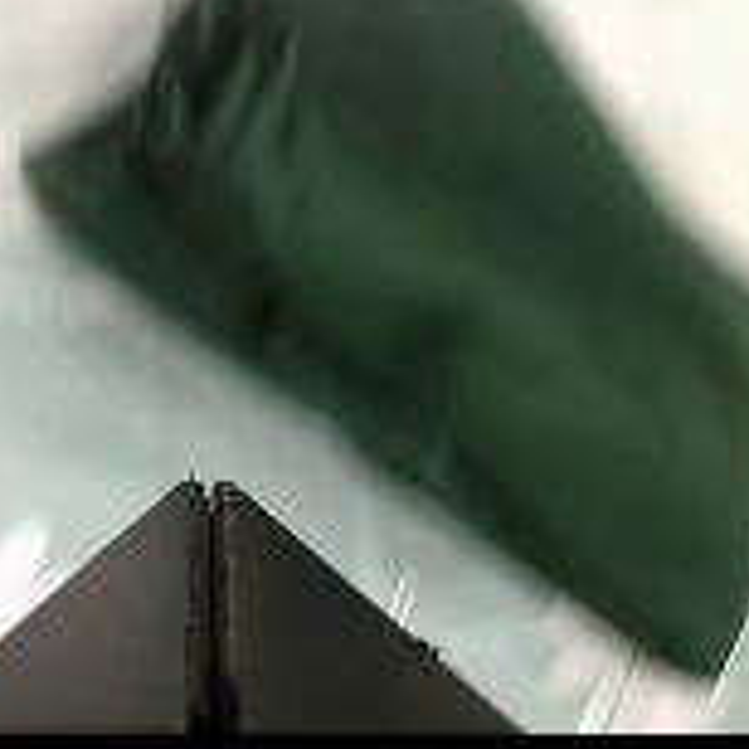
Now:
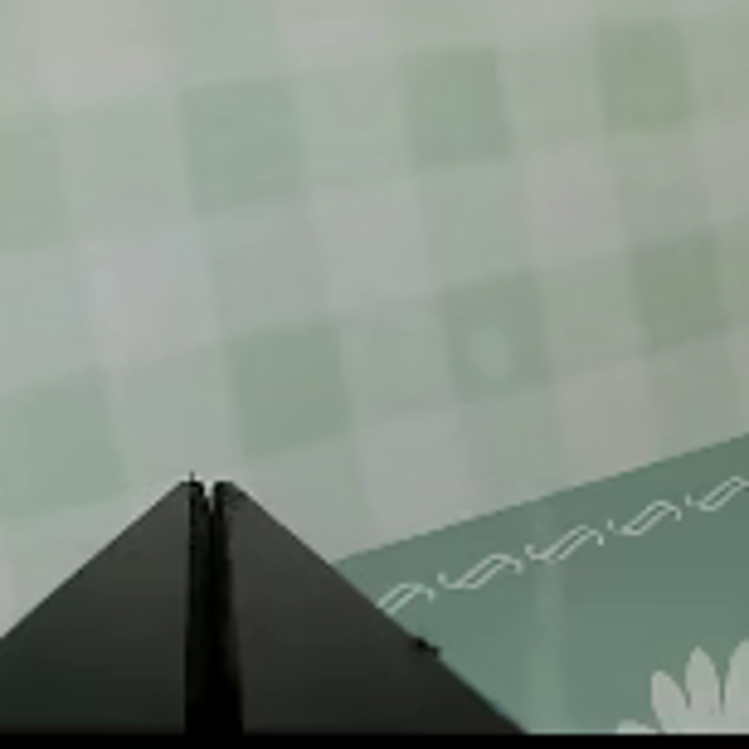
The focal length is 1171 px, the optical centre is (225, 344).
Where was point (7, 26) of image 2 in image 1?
out of view
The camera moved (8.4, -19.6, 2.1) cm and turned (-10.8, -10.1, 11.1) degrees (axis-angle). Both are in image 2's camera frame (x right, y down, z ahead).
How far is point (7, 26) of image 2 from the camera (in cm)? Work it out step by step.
In image 1: out of view, so can't triangulate
Estimated depth ~ 33.6 cm
